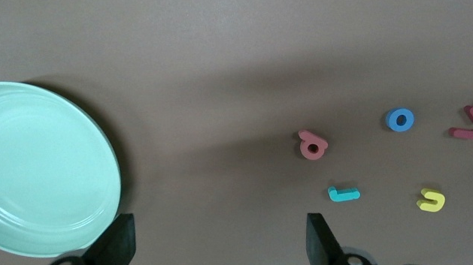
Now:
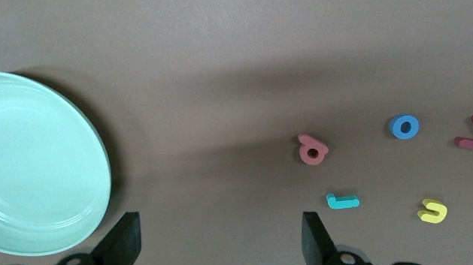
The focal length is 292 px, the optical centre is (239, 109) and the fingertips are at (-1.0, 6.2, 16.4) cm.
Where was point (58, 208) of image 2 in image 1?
[70, 210]
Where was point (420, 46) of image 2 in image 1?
[411, 41]
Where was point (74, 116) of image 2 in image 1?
[83, 122]
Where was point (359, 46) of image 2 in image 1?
[353, 44]
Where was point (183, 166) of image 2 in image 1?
[188, 165]
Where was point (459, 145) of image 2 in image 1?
[454, 135]
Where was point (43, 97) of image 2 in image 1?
[53, 104]
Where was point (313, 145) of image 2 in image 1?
[313, 140]
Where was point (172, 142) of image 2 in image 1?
[178, 142]
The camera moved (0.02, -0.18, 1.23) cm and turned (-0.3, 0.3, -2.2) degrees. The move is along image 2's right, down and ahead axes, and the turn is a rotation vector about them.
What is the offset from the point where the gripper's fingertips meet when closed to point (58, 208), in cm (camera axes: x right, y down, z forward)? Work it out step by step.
Same point in image 1: (70, 210)
Lens distortion: small
Without the rotation = (70, 210) rotated by (0.3, -0.3, 2.2) degrees = (65, 202)
Disparity in x = 65 − 58 = 7 px, too small to triangulate
Estimated depth ≈ 31.3 cm
Right of the camera ≈ -19.7 cm
Down from the camera ≈ 10.7 cm
Offset = (right, down, depth) − fingertips = (-19.7, 10.7, 31.3) − (-1.0, 6.2, 16.4) = (-18.7, 4.5, 14.9) cm
Would the fingertips close on that exact spot? no
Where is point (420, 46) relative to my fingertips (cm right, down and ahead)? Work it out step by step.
Same point in image 1: (411, 41)
Lens distortion: small
Without the rotation = (411, 41) rotated by (0.3, -0.3, 2.2) degrees = (412, 46)
Disparity in x = 412 − 420 = -8 px, too small to triangulate
Estimated depth ≈ 26.5 cm
Right of the camera ≈ 16.6 cm
Down from the camera ≈ -5.9 cm
Offset = (right, down, depth) − fingertips = (16.6, -5.9, 26.5) − (-1.0, 6.2, 16.4) = (17.6, -12.1, 10.1) cm
Would the fingertips close on that exact spot? no
